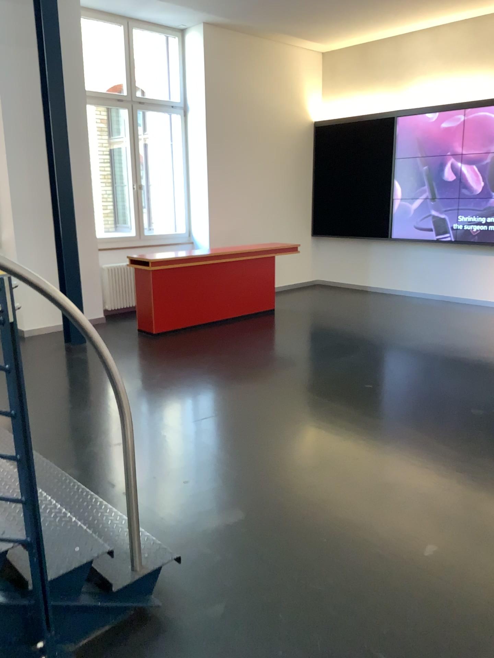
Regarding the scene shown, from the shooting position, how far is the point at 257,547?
8.22 ft

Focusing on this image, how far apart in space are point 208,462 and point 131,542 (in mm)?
1256

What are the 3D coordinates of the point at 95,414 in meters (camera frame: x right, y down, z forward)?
(-1.15, 0.70, 4.18)

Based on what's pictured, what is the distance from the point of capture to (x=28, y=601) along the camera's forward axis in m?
1.78

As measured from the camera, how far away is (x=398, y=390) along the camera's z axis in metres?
4.49

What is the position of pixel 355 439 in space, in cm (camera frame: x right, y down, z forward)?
(72, 78, 362)

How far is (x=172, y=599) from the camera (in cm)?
220

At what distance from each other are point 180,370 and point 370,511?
2.49m

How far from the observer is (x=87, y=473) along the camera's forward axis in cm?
306

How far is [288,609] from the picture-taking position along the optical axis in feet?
7.02

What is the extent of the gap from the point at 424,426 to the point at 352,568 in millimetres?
1680

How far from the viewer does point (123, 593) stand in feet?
6.70

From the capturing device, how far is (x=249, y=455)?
342cm

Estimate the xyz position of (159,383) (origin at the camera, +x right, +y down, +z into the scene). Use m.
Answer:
(-0.73, 0.51, 4.61)

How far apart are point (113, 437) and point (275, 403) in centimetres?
124

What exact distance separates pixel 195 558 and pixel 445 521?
4.04 ft

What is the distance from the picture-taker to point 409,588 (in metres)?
2.24
